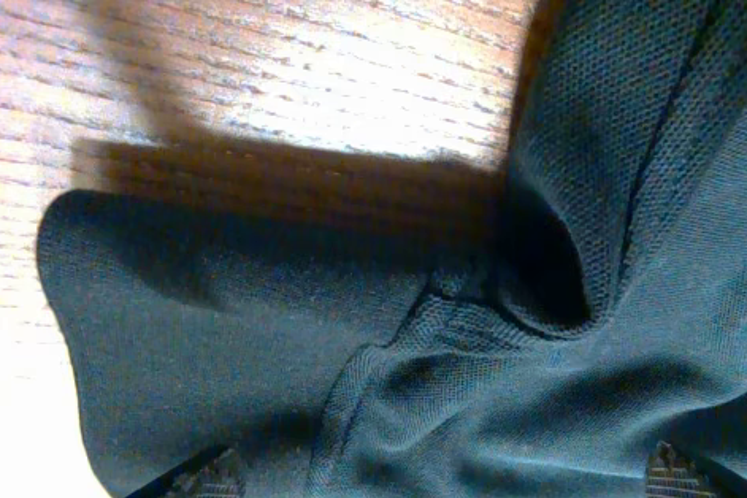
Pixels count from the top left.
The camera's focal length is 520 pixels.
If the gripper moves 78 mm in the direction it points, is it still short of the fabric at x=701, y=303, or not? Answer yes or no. no
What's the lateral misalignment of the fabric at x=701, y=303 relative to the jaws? right 6.3 cm
